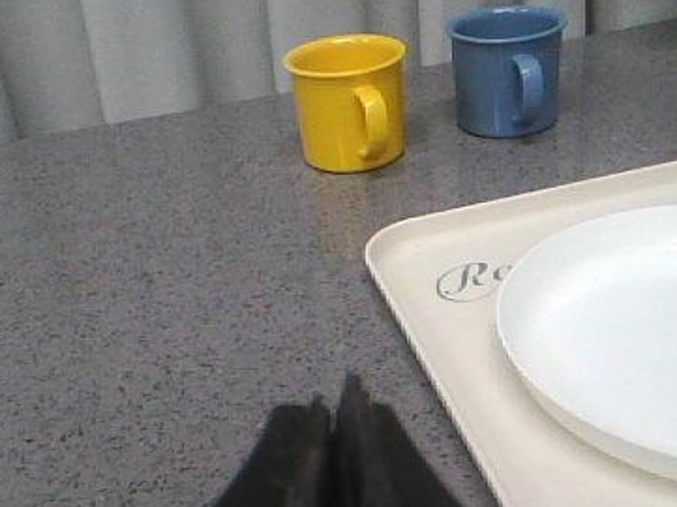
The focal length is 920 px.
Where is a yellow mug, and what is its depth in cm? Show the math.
Location: (346, 76)
Edges: (297, 103), (402, 103)
Span in pixels = 402 - 297 = 105 px
Physical span ~ 6.7 cm
Depth = focal length * physical span / span in pixels = 920 * 6.7 / 105 = 58.7 cm
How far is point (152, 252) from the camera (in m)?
0.524
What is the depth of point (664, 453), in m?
0.314
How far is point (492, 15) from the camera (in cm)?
63.6
